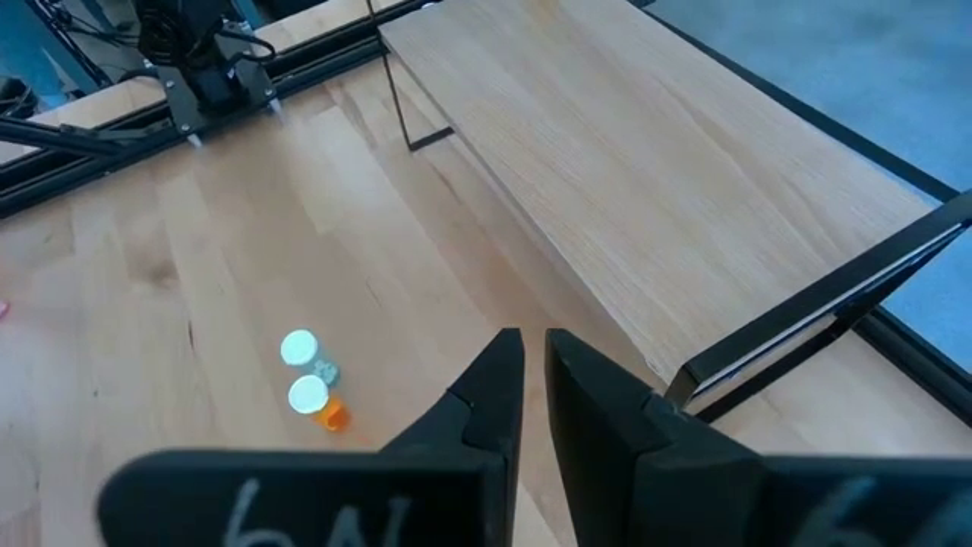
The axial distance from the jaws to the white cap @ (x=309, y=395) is 19.6 cm.
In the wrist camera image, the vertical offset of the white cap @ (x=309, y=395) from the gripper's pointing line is 15.0 cm down.
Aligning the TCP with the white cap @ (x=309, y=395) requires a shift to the left.
